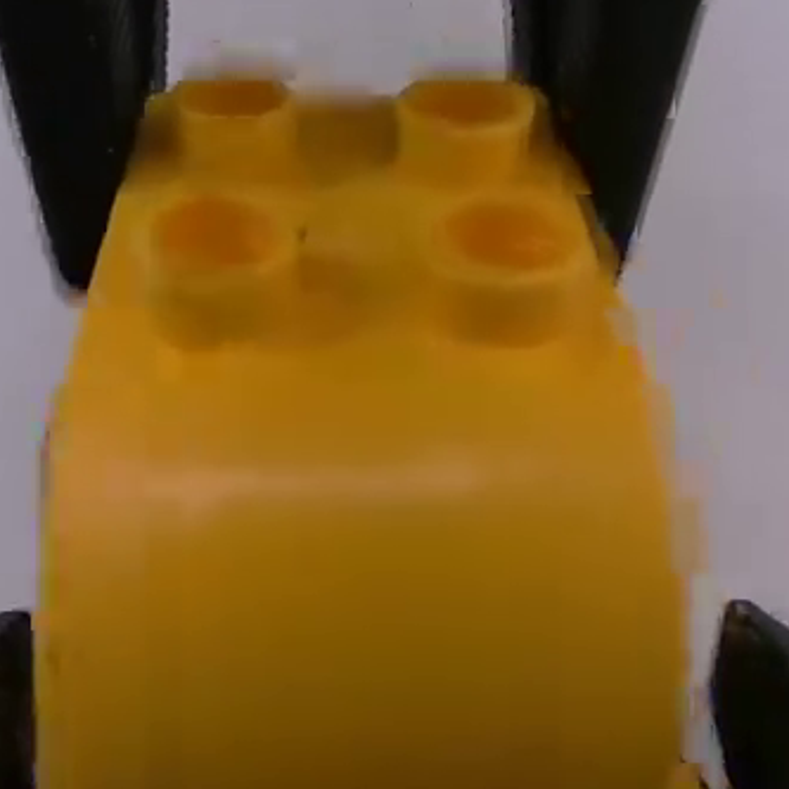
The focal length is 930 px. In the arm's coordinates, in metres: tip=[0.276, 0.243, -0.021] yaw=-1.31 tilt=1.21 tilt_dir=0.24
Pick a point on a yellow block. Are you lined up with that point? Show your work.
Yellow block: pixel (363, 591)
Going straight down, the gripper lands at: (381, 659)
Error right in the image ≈ -0.003 m
Error up in the image ≈ -0.017 m (measured in the arm's xy plane; from this camera angle, the point appears above the landing spot)
Image right, in the arm's axes = (cos(yaw), sin(yaw)) = (cos(-1.31), sin(-1.31)) = (0.258, -0.966)
Image up, in the arm's axes = (-sin(yaw), cos(yaw)) = (0.966, 0.258)
Move = error right * image right + error up * image up = -0.003 * (0.258, -0.966) + (-0.017) * (0.966, 0.258) = (-0.017, -0.001) m
Goal = tip + move = (0.276, 0.243) + (-0.017, -0.001) = (0.259, 0.242) m
Length of the move = sqrt((-0.017)^2 + (-0.001)^2) = 0.017 m
Lined up (within 0.02 m)? 0.017 < 0.02, so yes
